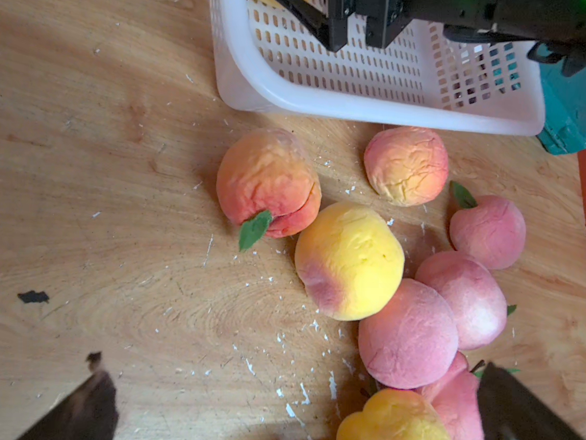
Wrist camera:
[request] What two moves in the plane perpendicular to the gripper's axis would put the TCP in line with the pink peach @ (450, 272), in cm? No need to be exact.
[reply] Right: 15 cm, then down: 11 cm.
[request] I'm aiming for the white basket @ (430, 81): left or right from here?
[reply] Right.
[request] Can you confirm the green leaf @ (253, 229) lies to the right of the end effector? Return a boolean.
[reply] False
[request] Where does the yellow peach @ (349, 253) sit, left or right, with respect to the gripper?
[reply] Right.
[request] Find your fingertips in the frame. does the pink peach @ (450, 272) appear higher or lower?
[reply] Higher.
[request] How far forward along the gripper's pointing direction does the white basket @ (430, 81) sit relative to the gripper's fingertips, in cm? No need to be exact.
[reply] 37 cm.
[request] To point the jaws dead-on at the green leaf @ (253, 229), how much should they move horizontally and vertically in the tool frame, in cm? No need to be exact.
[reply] Left: 2 cm, then down: 4 cm.
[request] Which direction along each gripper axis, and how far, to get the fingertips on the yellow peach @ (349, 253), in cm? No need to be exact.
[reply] Right: 4 cm, then down: 5 cm, then forward: 13 cm.
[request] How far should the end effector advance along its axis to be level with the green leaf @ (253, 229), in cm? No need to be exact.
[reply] 13 cm.
